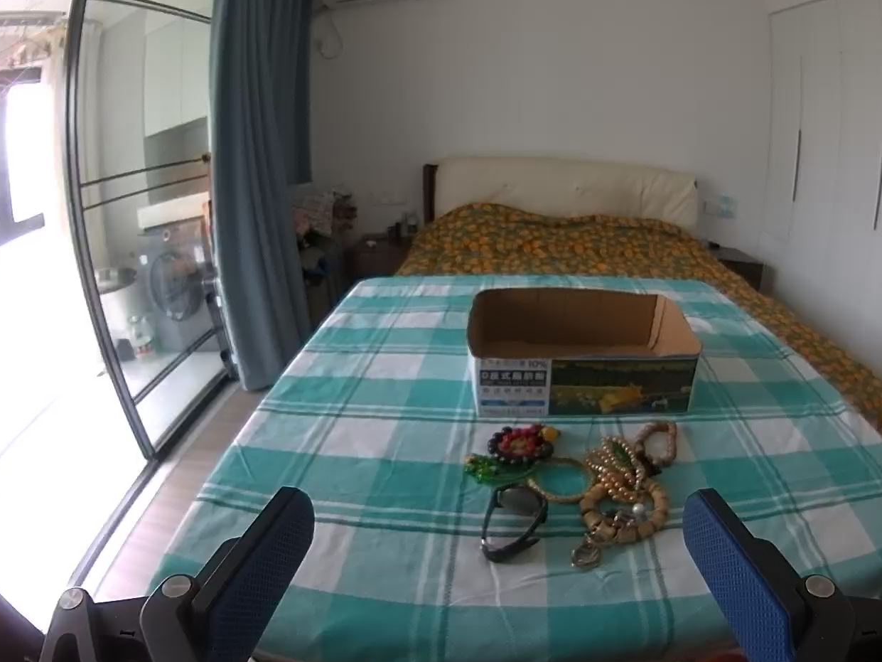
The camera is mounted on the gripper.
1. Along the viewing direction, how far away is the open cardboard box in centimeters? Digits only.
67.6
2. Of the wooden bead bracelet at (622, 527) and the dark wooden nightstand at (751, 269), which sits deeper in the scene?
dark wooden nightstand
